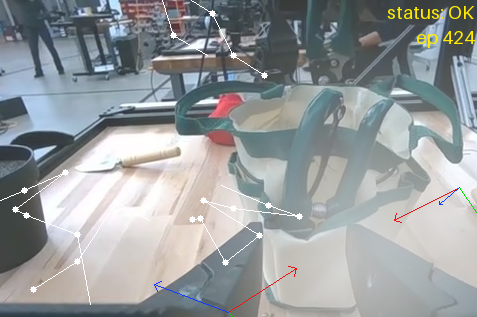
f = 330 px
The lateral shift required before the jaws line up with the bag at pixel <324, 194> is 21 millimeters right.
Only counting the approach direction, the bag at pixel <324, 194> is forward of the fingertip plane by 104 millimeters.
